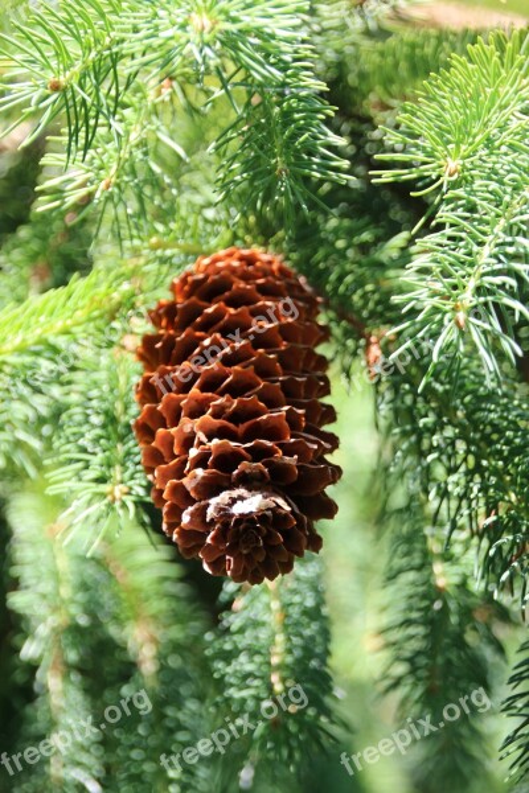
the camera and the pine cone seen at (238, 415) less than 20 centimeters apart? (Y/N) N
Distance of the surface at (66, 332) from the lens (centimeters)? 39.2 centimeters
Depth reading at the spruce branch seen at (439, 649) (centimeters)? 42.7 centimeters
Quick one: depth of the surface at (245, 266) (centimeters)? 39.3 centimeters
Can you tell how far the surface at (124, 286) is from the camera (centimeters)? 40.1 centimeters
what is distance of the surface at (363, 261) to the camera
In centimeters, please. 40.9 centimeters
